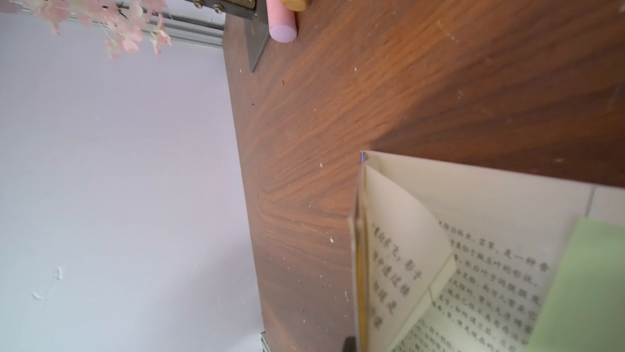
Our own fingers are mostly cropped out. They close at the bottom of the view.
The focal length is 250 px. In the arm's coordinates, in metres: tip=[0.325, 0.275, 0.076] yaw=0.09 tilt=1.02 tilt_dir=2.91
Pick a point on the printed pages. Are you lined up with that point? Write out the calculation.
Printed pages: pixel (468, 294)
Spot straight below the gripper: (443, 300)
Gap right in the image: about 0.012 m
Gap up in the image: about 0.008 m
Image right, in the arm's axes = (cos(yaw), sin(yaw)) = (cos(0.09), sin(0.09)) = (0.996, 0.090)
Image up, in the arm's axes = (-sin(yaw), cos(yaw)) = (-0.090, 0.996)
Move = gap right * image right + gap up * image up = 0.012 * (0.996, 0.090) + 0.008 * (-0.090, 0.996) = (0.011, 0.009) m
Target = tip + move = (0.325, 0.275) + (0.011, 0.009) = (0.336, 0.284) m
Length of the move = sqrt(0.011^2 + 0.009^2) = 0.014 m
Lined up (within 0.02 m)? 0.014 < 0.02, so yes
